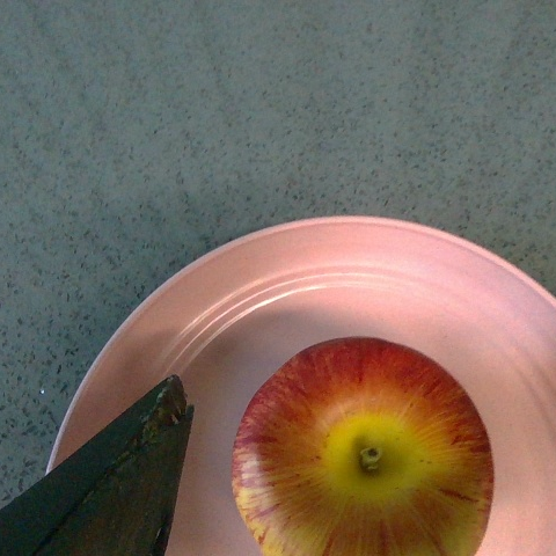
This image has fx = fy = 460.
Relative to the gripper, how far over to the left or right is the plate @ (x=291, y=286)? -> left 24 millimeters
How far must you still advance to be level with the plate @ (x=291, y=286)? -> roughly 85 millimeters
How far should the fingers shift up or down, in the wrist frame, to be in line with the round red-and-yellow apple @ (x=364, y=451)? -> down 20 millimeters
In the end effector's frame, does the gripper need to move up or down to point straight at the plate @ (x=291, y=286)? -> down
